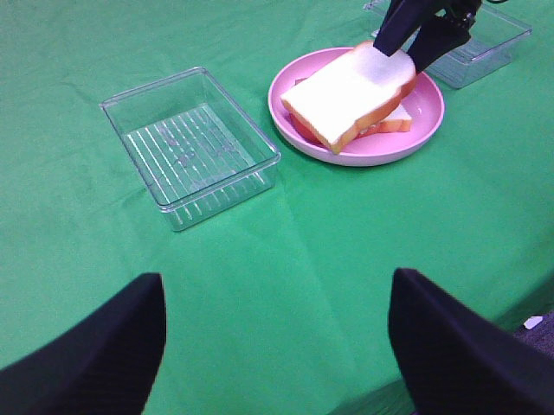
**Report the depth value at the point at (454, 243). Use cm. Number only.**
42.2

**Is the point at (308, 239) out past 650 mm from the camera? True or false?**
False

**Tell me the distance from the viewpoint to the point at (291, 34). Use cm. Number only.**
67.9

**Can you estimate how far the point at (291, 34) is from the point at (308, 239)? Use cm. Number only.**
39.0

